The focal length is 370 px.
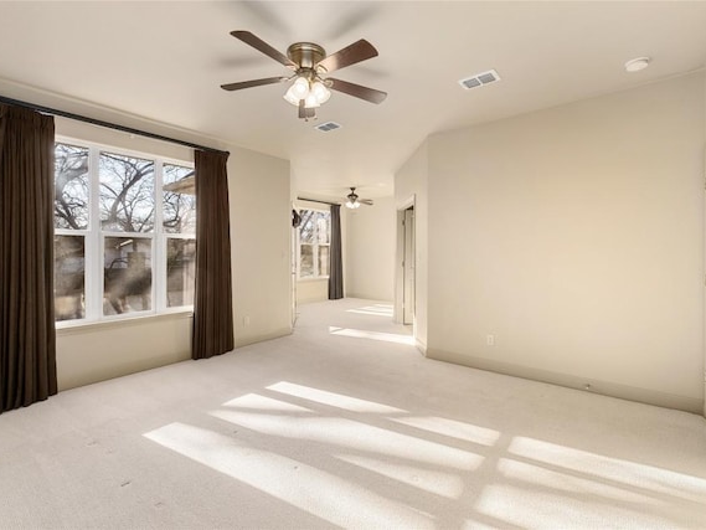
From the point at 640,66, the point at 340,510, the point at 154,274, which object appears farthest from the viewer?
the point at 154,274

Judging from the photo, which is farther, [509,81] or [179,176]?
[179,176]

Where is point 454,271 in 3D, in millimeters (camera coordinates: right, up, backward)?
(1221, -74, -4403)

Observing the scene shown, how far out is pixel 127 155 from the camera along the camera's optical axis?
4096 millimetres

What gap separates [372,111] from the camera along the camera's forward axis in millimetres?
3751

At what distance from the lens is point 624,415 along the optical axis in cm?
296

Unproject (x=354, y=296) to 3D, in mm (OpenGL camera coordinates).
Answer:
(47, -866, -10337)

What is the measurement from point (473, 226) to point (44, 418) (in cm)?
436

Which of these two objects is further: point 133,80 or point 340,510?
point 133,80

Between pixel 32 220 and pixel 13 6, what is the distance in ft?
5.73

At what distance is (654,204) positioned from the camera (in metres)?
3.11

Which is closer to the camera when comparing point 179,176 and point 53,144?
point 53,144

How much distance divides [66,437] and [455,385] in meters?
3.22

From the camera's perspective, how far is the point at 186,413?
302 centimetres

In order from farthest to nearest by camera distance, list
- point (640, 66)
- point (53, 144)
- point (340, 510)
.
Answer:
point (53, 144) > point (640, 66) > point (340, 510)

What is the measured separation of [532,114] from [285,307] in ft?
13.8

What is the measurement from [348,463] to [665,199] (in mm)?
3299

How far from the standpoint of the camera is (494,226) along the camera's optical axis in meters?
4.08

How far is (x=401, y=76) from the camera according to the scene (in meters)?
3.01

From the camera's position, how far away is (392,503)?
194 centimetres

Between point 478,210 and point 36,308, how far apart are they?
14.5 ft

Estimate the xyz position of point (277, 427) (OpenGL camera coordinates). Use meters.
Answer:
(-0.56, -1.21, -2.78)

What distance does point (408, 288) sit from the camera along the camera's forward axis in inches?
267
